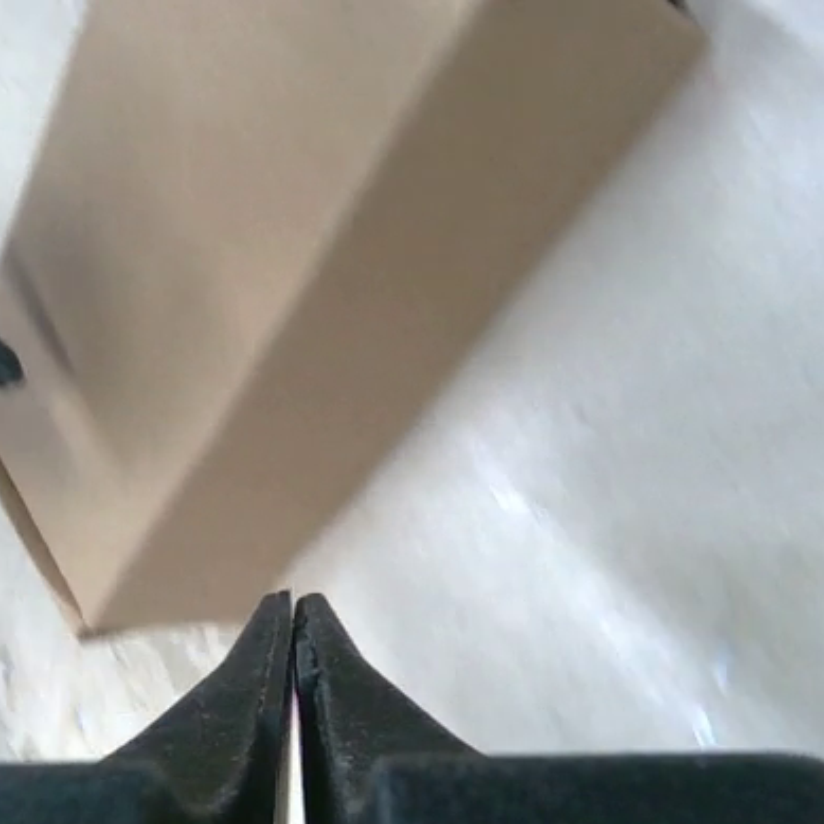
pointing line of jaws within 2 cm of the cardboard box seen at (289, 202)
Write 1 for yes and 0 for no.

0

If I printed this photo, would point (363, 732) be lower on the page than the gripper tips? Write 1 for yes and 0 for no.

1.

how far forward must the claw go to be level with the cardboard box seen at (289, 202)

Approximately 5.3 cm.

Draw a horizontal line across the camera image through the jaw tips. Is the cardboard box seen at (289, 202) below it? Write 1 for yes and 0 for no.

0.

